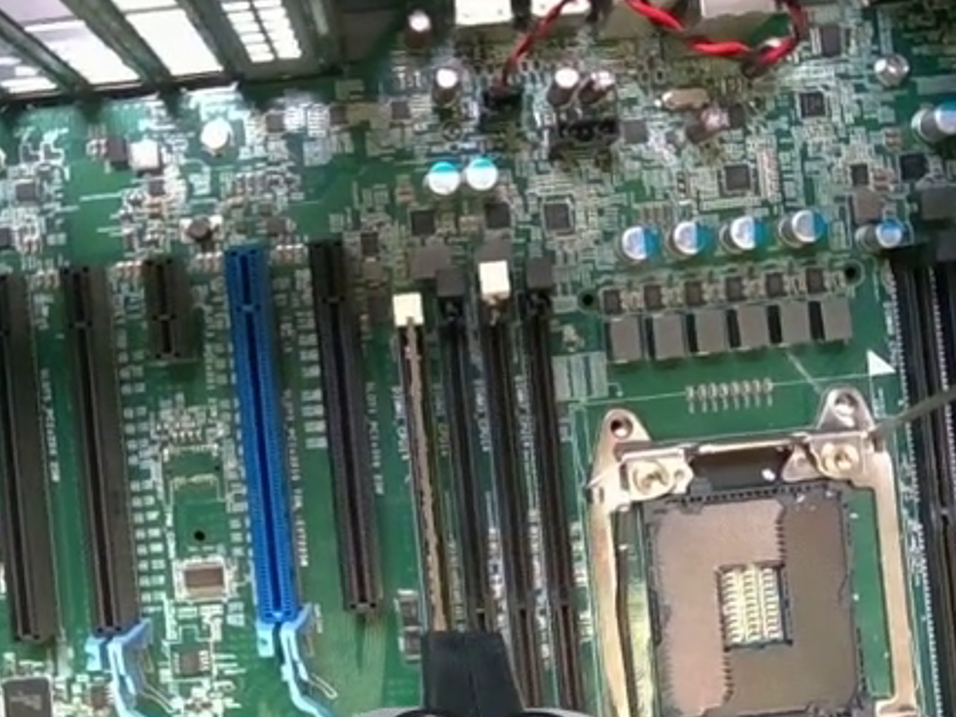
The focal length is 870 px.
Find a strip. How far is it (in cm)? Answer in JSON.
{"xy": [82, 284], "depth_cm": 21.0}
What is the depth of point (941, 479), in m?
0.212
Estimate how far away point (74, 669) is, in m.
0.218
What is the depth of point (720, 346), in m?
0.212
